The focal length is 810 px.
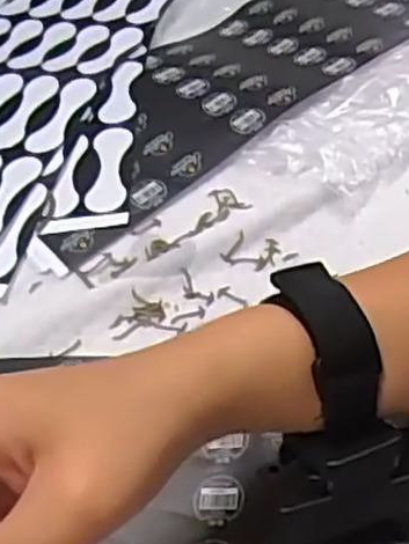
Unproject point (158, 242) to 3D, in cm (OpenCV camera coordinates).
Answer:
(-2.6, -1.7, 46.4)

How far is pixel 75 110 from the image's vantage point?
21.31 inches

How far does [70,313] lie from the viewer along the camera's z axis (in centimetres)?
43.8

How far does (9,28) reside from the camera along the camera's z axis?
643 mm

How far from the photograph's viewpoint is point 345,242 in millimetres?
444

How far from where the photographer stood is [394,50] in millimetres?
526

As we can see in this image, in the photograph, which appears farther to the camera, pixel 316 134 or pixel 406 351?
pixel 316 134

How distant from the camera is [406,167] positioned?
0.47m

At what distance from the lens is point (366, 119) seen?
1.589 feet

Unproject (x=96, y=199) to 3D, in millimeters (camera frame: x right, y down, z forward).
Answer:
(-63, -43, 486)

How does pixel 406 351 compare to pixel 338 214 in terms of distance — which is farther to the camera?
pixel 338 214

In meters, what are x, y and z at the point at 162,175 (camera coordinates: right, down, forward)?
(-0.024, -0.059, 0.491)

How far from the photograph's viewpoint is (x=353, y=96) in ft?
1.63

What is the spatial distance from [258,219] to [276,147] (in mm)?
59

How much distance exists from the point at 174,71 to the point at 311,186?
16.3cm

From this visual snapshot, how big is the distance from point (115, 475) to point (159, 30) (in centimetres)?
44.9

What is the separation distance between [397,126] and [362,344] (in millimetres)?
231

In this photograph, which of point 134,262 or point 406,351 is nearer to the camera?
point 406,351

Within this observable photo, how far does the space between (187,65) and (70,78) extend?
0.08 meters

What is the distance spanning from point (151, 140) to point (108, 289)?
0.12m

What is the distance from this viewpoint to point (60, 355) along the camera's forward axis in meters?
0.42
